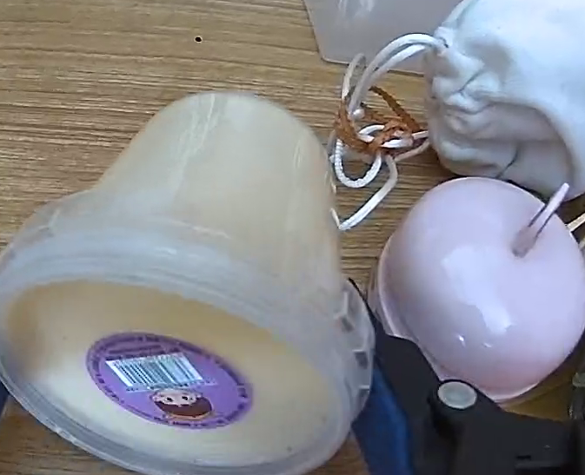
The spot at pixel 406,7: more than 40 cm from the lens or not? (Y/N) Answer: N.
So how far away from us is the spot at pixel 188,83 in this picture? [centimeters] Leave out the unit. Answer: 19.7
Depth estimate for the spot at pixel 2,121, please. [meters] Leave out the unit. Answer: 0.162
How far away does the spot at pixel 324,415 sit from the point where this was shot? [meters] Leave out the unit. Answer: 0.087
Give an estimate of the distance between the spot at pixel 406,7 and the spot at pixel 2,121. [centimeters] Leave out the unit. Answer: 16.8
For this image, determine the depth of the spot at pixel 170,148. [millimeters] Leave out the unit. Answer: 91
